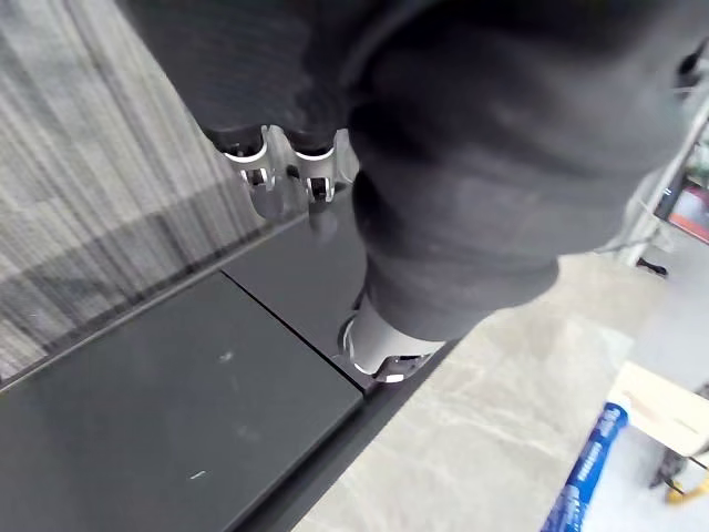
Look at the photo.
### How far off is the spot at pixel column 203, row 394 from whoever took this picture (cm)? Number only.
35.6

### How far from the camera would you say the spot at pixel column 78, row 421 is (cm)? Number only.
34.1

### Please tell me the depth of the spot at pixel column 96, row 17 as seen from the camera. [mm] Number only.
477

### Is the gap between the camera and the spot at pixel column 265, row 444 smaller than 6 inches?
no

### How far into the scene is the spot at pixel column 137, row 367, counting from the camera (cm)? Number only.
38.5

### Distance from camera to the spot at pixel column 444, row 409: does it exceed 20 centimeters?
yes

